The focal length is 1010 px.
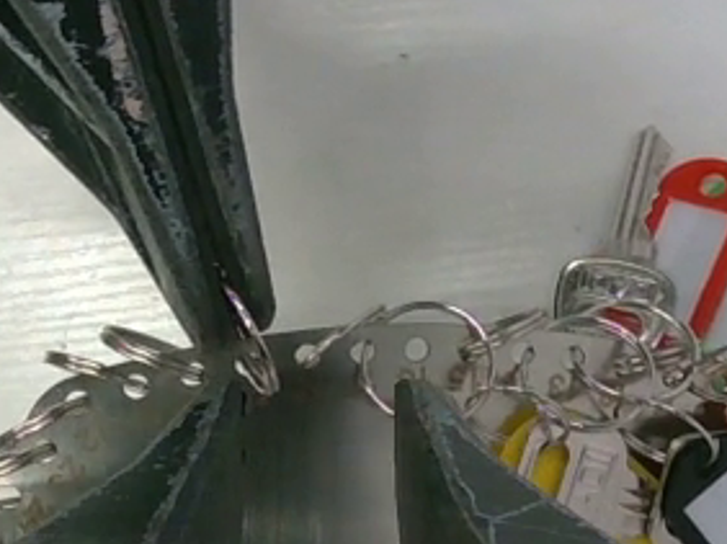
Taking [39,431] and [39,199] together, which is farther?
[39,199]

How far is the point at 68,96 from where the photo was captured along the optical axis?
14.5cm

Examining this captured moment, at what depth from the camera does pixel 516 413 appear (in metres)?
0.171

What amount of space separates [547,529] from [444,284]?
0.136m

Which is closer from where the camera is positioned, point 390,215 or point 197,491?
point 197,491

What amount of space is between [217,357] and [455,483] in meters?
0.069

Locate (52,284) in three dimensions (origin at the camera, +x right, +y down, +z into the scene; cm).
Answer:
(-7.3, 0.3, 23.3)

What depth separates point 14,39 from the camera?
0.499ft

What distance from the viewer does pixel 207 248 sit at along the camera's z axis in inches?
5.93

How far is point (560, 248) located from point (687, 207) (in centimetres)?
2.9

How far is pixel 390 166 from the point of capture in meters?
0.233

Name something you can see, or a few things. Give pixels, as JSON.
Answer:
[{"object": "plate", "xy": [328, 498]}]

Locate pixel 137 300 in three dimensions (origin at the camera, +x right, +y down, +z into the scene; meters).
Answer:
(-0.052, 0.007, 0.230)

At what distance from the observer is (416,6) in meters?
0.243

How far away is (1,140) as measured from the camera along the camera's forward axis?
24.4 centimetres

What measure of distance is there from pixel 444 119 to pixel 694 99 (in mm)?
57

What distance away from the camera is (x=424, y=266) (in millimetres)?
227

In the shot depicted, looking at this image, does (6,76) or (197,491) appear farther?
(6,76)
